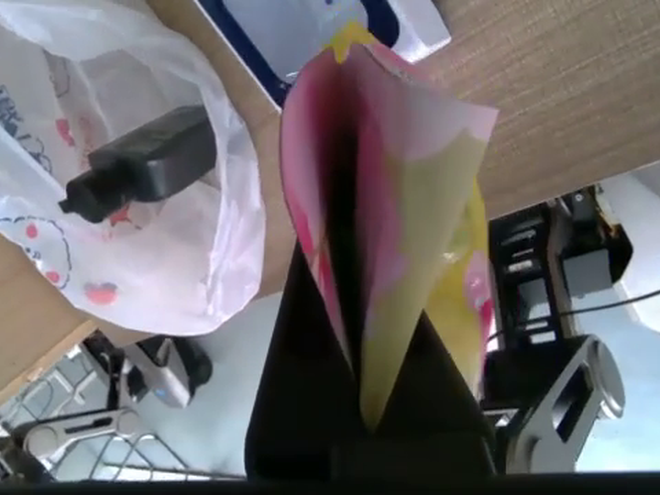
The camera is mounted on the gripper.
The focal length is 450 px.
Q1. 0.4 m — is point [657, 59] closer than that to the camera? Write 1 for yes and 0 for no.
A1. 1

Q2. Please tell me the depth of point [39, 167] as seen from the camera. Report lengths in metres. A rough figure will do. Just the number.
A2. 0.34

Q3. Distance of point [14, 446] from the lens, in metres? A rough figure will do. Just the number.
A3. 1.43

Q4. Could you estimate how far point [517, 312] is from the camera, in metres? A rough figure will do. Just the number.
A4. 0.85

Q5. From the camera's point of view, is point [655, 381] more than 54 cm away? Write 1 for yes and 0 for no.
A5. 1

